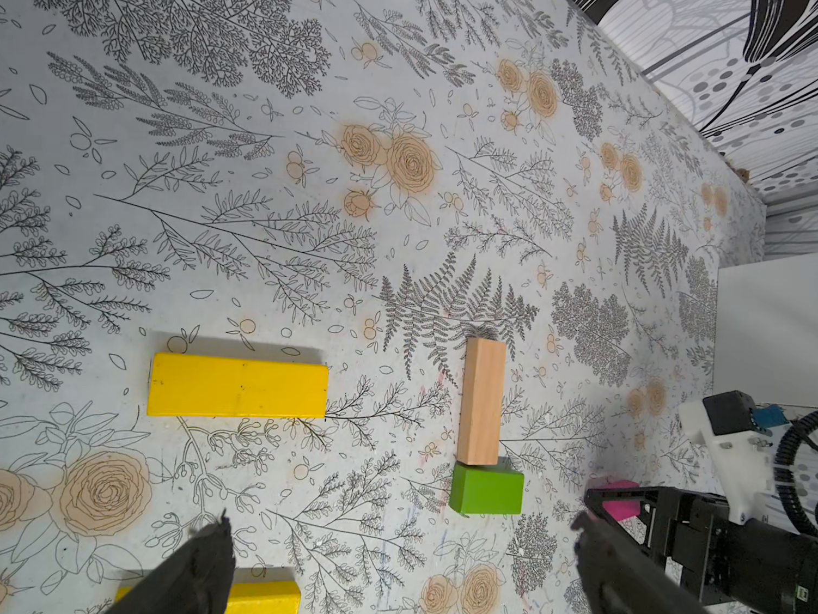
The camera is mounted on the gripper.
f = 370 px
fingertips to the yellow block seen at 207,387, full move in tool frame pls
Left by 9.7 centimetres, down by 2.3 centimetres, forward by 9.5 centimetres

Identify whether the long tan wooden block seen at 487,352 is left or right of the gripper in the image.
Right

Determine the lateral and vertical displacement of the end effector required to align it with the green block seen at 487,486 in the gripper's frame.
Right by 6.7 centimetres, down by 13.2 centimetres

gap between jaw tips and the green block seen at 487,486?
Roughly 19.8 centimetres

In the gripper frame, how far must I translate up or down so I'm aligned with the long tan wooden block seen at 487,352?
Down by 5.3 centimetres

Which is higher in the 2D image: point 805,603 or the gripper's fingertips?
The gripper's fingertips

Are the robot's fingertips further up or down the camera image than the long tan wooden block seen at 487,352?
Down

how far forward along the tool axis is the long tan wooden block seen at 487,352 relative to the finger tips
Roughly 17.9 centimetres

